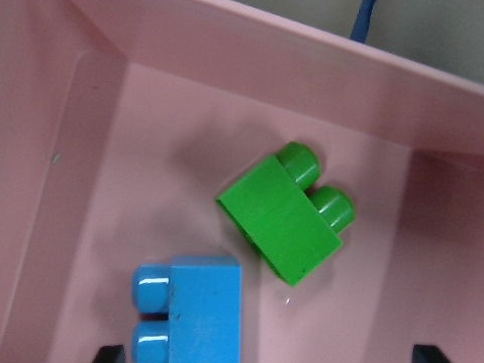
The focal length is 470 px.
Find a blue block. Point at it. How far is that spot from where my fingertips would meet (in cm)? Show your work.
Where the fingertips would meet: at (272, 352), depth ≈ 16.0 cm
Blue block: at (191, 344), depth ≈ 24.5 cm
Ahead = object depth - fingertip depth = 24.5 - 16.0 = 8.5 cm
Right of the fingertips ≈ -3.6 cm
Down from the fingertips ≈ 2.6 cm
Straight-line distance = √(ahead² + right² + down²) = √(8.5² + (-3.6)² + 2.6²) = 9.6 cm
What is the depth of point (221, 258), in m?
0.28
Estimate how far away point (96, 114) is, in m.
0.27
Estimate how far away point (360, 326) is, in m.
0.29
